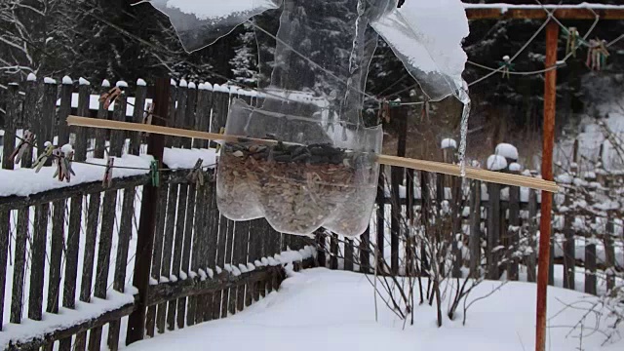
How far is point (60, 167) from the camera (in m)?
2.76
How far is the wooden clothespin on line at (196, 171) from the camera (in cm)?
376.8
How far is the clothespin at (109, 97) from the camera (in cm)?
292.4
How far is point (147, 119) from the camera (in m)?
3.52
